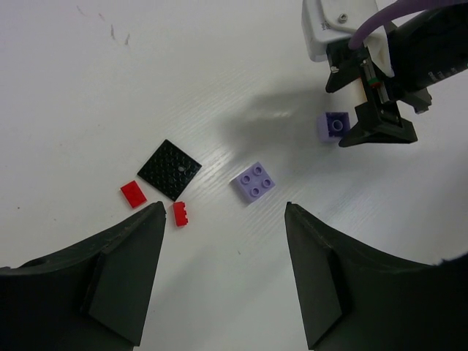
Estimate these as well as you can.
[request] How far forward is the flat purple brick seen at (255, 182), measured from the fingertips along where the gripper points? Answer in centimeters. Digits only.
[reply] 10.5
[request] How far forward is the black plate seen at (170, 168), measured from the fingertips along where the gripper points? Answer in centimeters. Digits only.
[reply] 11.5
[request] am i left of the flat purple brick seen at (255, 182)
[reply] Yep.
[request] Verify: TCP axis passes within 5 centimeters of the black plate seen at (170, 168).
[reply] Nope.
